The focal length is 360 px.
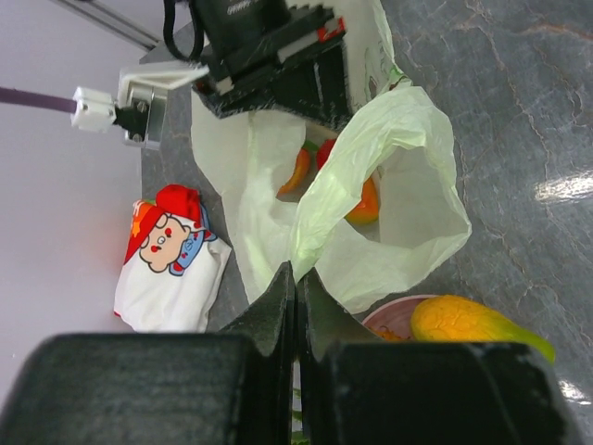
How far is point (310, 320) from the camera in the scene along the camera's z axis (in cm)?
8.5

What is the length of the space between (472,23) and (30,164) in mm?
631

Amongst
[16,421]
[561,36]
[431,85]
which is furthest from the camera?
[431,85]

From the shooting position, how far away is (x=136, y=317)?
1.828ft

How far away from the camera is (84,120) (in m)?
0.20

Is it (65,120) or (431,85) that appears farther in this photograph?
(65,120)

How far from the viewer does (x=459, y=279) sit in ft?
1.21

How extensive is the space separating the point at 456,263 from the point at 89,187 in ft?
1.92

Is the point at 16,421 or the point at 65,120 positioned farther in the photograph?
the point at 65,120

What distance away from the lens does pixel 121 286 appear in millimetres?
588

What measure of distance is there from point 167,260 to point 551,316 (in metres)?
0.50

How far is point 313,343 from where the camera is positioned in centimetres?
7.0

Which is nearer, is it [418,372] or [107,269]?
[418,372]

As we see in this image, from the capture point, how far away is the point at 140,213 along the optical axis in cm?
59.7

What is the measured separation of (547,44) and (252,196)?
1.115 ft

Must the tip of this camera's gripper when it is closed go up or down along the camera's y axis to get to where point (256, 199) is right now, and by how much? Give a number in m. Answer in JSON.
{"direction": "up", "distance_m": 0.032}

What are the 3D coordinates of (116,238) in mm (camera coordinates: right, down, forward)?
(-329, 26, 639)

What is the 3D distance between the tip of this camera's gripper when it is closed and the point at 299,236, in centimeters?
3.1

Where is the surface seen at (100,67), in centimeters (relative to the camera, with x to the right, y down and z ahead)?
(-37.5, -29.2, 66.9)

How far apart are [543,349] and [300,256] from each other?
0.808ft

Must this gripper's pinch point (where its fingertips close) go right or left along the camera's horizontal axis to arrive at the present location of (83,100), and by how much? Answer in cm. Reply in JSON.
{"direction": "left", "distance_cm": 11.7}

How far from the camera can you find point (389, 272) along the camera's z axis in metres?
0.17

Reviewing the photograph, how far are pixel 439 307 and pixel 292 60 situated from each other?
231mm

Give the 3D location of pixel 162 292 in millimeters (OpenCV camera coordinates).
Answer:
(-214, 105, 556)

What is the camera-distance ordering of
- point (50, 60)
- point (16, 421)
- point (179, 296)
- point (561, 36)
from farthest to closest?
point (50, 60) > point (179, 296) > point (561, 36) > point (16, 421)

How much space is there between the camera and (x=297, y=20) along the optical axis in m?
0.22

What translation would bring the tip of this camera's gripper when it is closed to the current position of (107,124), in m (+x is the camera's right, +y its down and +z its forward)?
(-0.112, -0.076, 0.060)
